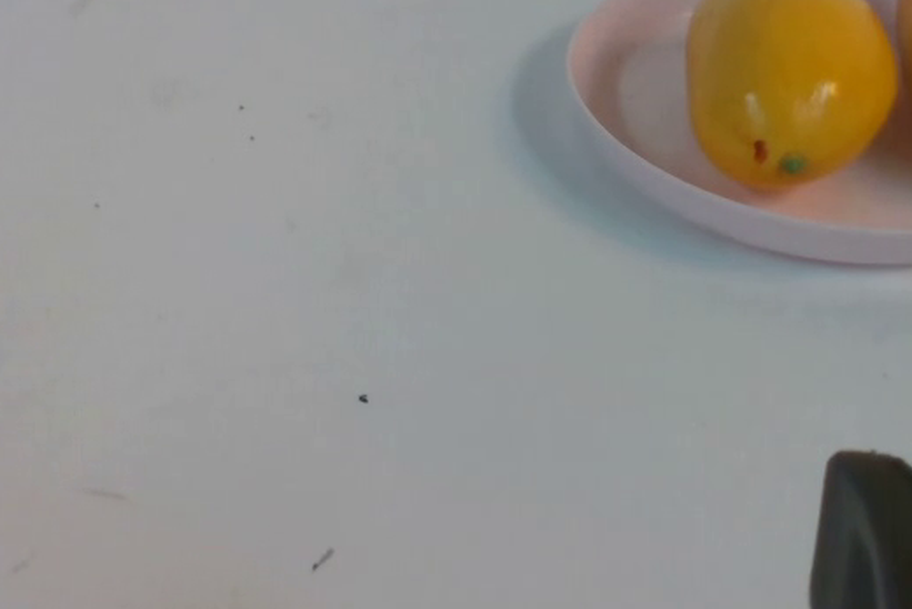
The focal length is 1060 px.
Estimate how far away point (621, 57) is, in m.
0.413
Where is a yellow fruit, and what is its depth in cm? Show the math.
Pixel: (791, 57)
Endpoints: (689, 98), (884, 33)
Span in pixels = sqrt((884 - 689)^2 + (98 - 33)^2) = 206 px
True span ≈ 6.3 cm
Depth = focal length * true span / span in pixels = 1060 * 6.3 / 206 = 32.4 cm
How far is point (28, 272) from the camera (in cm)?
32.0
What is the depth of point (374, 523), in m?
0.253
